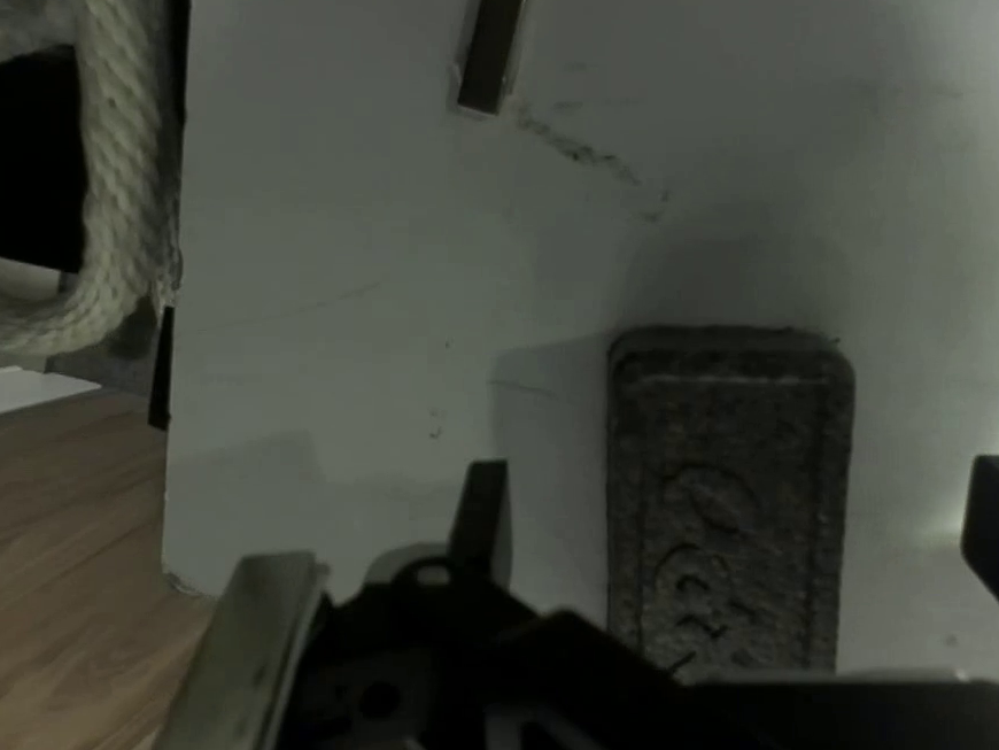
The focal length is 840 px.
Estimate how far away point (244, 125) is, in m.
0.20
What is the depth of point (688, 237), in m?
0.20
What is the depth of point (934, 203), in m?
0.19
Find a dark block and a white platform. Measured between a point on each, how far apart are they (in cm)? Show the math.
Dark block: pixel (729, 504), depth ≈ 17.3 cm
White platform: pixel (341, 354), depth ≈ 20.9 cm
Difference in the image plane ≈ 9.6 cm
Depth difference = 20.9 - 17.3 = 3.6 cm
Distance = √(difference in the image plane² + depth difference²) = √(9.6² + 3.6²) = 10.3 cm
